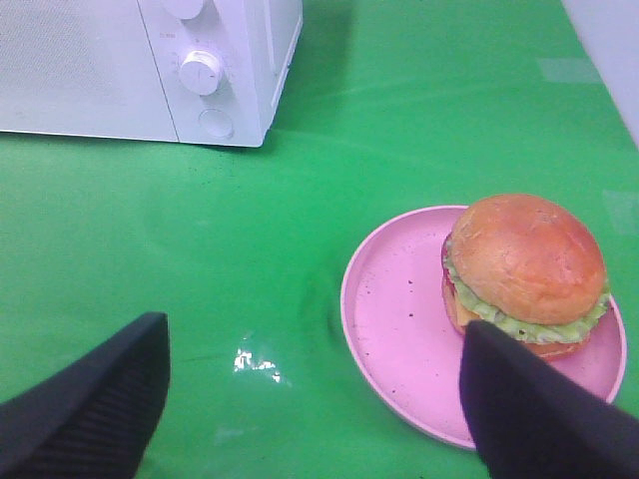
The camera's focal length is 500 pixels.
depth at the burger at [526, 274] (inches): 13.2
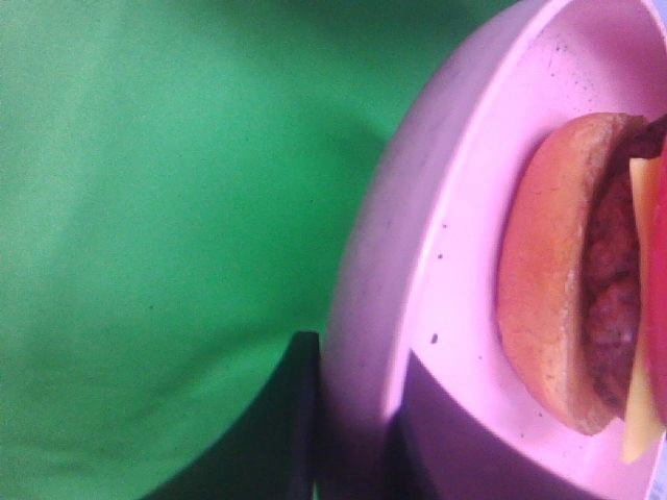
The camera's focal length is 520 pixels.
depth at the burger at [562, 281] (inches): 5.6
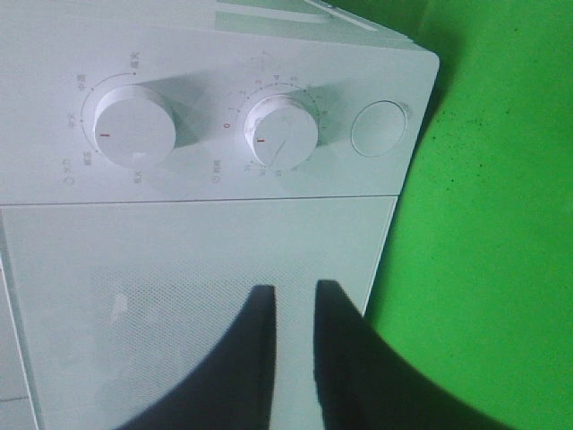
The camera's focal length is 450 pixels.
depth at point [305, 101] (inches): 9.5
